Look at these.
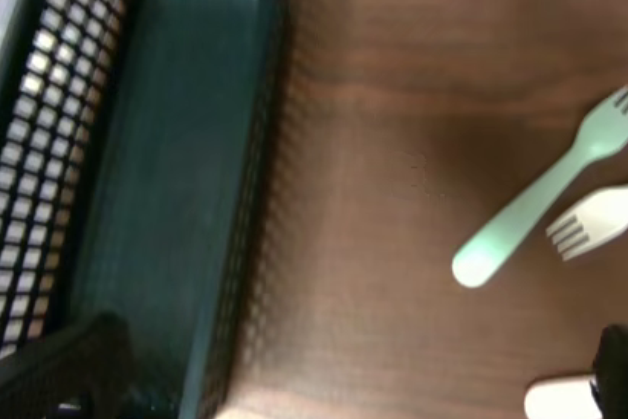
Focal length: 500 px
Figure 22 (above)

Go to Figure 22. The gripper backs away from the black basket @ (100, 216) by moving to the right.
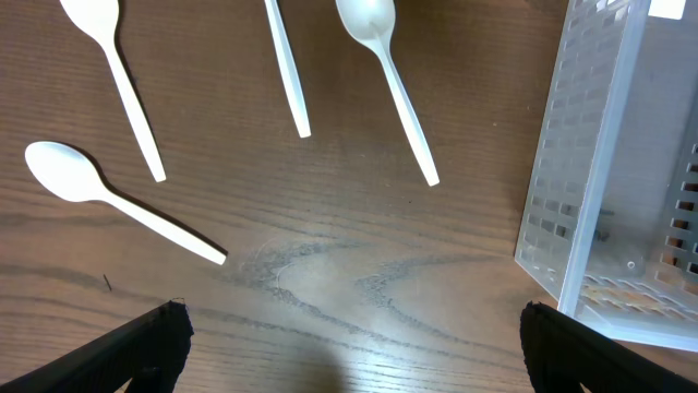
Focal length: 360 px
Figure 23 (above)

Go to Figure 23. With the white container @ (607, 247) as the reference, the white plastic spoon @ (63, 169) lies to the left in the picture.
